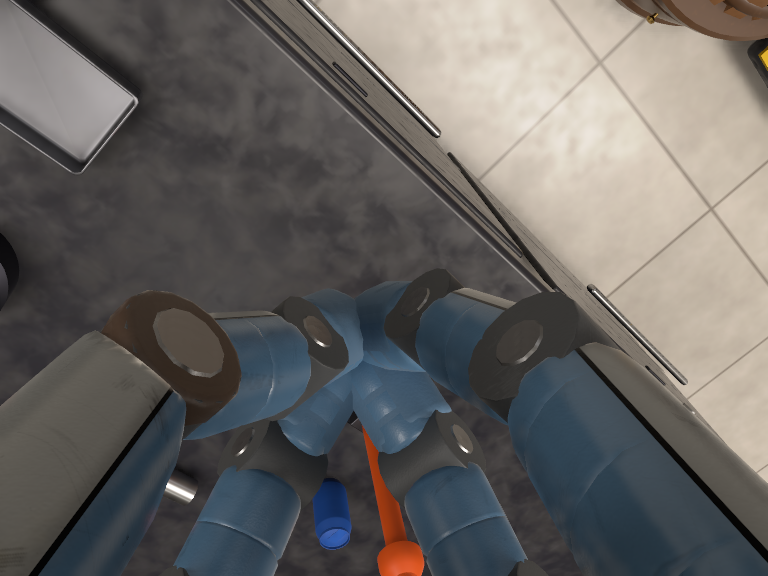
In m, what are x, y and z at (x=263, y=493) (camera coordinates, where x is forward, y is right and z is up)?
(0.145, -0.027, -0.047)

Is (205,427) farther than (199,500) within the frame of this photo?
No

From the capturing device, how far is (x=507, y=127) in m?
1.64

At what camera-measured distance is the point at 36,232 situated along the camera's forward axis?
25.91 inches

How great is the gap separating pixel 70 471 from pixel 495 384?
0.194ft

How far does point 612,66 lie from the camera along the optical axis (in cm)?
160.6

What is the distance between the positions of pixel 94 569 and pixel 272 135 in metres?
0.62

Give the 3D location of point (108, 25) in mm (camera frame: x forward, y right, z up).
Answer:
(575, -247, 235)

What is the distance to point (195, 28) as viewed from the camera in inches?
23.13

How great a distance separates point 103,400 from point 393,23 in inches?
59.97

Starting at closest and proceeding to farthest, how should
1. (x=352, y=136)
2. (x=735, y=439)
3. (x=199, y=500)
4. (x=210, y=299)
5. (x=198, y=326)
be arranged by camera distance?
1. (x=198, y=326)
2. (x=352, y=136)
3. (x=210, y=299)
4. (x=199, y=500)
5. (x=735, y=439)

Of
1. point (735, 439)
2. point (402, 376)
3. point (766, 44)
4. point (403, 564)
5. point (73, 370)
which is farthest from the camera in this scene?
point (735, 439)

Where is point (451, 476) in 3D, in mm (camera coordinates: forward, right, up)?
(148, 16, -44)

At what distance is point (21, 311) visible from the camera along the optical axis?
2.293 feet

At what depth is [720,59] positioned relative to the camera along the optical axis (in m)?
1.65

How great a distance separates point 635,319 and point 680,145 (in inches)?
22.32

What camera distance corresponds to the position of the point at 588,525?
0.233 feet

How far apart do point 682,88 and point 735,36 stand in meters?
0.34

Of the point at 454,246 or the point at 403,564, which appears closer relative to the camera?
the point at 403,564

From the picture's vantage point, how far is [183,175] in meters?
0.65

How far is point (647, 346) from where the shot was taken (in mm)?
1254

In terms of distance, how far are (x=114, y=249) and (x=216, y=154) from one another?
0.15 m

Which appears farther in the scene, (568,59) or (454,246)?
(568,59)
